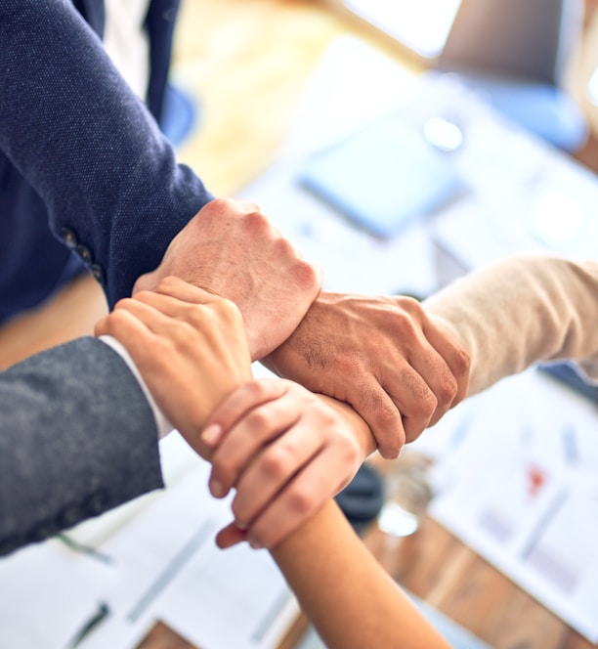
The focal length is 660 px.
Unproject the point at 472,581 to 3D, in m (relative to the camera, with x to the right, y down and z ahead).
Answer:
(0.28, 0.41, 1.06)

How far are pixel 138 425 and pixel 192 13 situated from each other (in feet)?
11.5

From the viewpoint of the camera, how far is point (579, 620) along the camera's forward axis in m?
1.04

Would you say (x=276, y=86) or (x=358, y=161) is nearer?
(x=358, y=161)

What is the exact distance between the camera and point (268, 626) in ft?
3.06

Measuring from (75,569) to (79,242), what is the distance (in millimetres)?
456

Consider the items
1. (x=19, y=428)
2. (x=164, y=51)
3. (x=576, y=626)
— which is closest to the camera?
(x=19, y=428)

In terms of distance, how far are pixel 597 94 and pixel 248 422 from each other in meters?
3.34

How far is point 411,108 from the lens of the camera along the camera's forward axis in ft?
5.66

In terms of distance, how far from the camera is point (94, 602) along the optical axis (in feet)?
2.94

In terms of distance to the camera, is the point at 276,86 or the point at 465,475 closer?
the point at 465,475

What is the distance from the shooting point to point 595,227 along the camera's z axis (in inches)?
63.5

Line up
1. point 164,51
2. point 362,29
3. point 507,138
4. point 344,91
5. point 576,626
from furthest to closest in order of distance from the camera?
point 362,29 > point 344,91 > point 507,138 > point 164,51 > point 576,626

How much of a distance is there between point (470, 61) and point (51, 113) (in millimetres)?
2313

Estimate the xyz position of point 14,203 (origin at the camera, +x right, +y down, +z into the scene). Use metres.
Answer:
(-0.52, -0.22, 1.22)

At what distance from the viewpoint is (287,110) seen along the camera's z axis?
3.11 meters

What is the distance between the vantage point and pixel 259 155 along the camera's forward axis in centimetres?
285

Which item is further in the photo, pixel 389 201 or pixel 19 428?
pixel 389 201

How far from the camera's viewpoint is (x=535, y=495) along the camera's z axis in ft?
3.92

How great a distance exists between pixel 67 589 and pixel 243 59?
9.75 ft

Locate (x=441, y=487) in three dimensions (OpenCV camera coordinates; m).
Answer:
(0.25, 0.28, 1.16)

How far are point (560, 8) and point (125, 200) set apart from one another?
7.86ft

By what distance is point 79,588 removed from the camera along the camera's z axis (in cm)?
91
